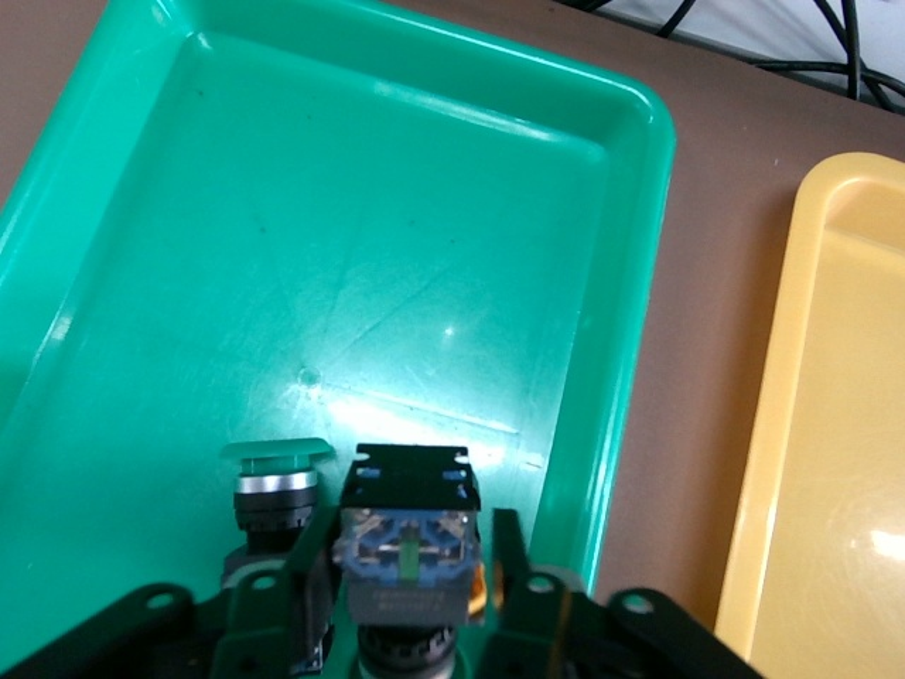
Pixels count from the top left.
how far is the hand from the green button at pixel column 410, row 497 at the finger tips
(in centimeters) 3.2
